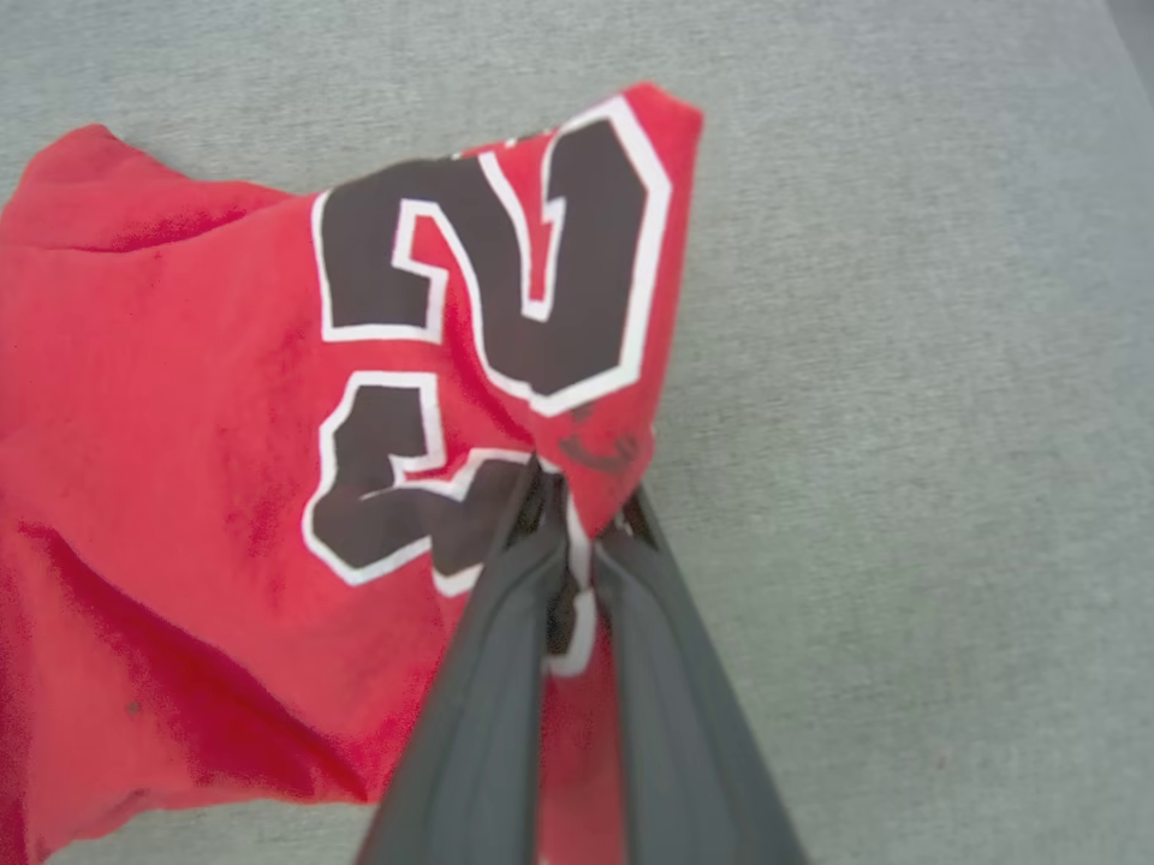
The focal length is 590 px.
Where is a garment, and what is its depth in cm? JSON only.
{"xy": [192, 410], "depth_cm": 14.4}
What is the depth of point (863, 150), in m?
0.182
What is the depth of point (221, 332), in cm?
14.3
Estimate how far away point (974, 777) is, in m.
0.154
